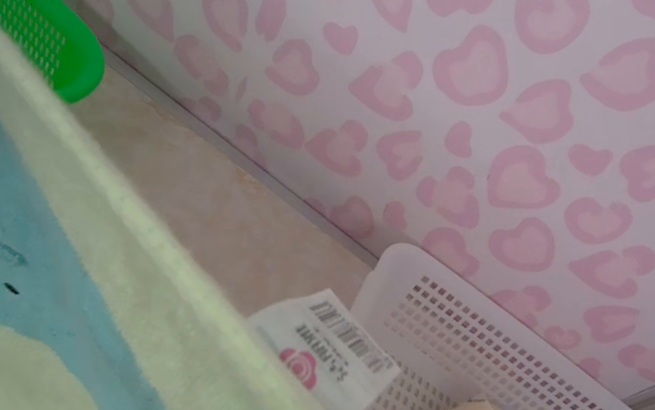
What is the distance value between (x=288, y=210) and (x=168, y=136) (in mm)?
155

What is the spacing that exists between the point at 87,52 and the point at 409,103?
30.5 centimetres

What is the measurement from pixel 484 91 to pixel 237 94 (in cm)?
28.5

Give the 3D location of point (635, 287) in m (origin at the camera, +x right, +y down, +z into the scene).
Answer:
(0.329, 0.082, 0.505)

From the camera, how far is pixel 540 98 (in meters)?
0.45

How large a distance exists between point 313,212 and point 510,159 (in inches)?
9.63

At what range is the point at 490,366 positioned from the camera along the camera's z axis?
0.52 meters

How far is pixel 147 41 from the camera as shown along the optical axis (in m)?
0.61

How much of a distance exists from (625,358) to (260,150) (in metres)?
0.50

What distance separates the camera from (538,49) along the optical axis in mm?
431

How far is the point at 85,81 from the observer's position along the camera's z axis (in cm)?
44.5

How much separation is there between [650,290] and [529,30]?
0.29 meters

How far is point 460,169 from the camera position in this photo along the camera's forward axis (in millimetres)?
524

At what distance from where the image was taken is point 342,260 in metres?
0.58

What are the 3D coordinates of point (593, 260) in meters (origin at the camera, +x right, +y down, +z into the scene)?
(0.286, 0.056, 0.511)

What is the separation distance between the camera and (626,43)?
0.40 meters

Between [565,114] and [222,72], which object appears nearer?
[565,114]

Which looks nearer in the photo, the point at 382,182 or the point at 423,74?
the point at 423,74

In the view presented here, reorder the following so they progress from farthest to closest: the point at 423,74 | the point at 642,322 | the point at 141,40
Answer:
the point at 141,40
the point at 642,322
the point at 423,74

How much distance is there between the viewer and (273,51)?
1.788 ft

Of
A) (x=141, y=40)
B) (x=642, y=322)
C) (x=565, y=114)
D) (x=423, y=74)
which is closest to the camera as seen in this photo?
(x=565, y=114)

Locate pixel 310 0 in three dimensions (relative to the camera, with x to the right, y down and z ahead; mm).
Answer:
(-15, -186, 497)

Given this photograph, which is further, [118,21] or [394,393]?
[118,21]
